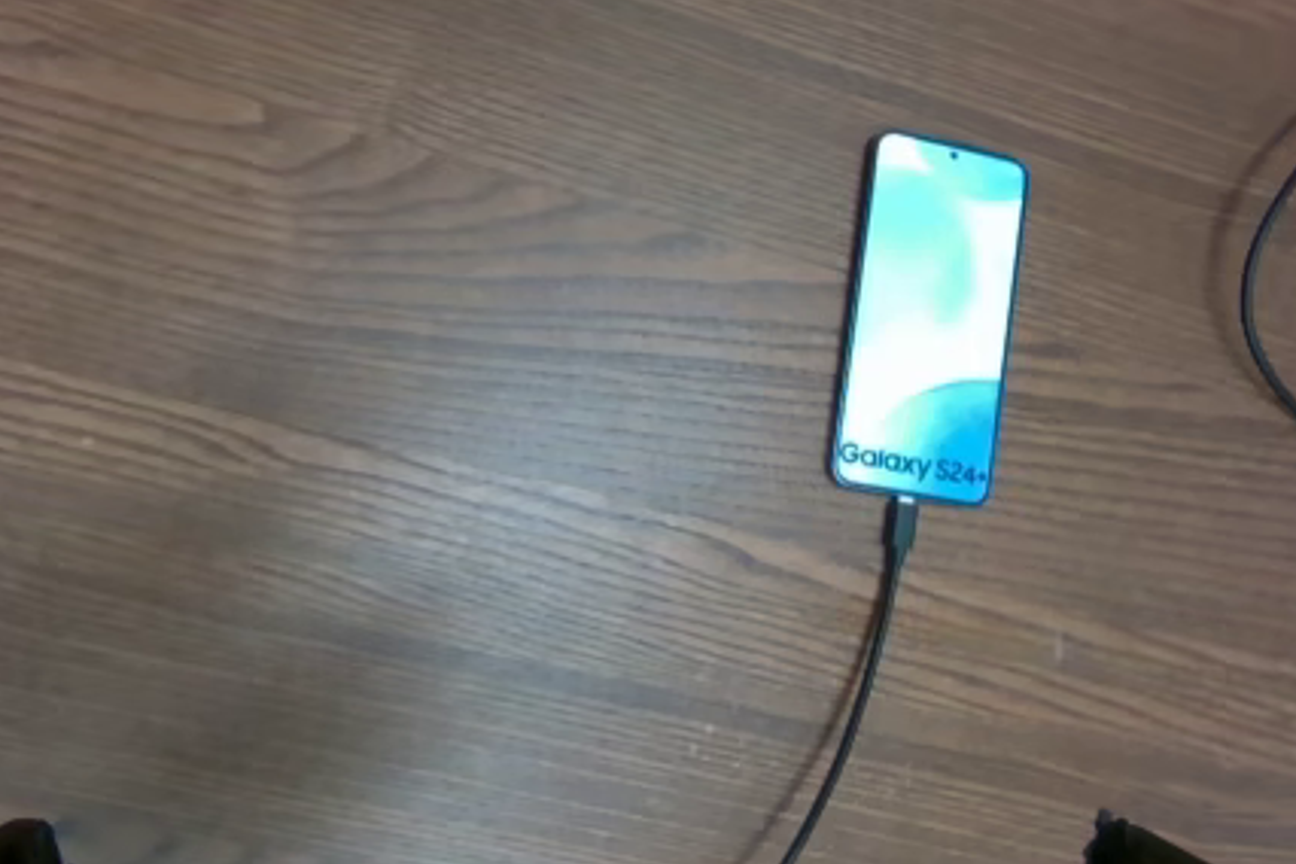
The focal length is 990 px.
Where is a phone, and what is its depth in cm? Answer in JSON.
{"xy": [920, 397], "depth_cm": 42.9}
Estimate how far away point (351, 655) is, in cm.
39.0
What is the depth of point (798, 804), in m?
0.42
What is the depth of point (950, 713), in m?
0.44
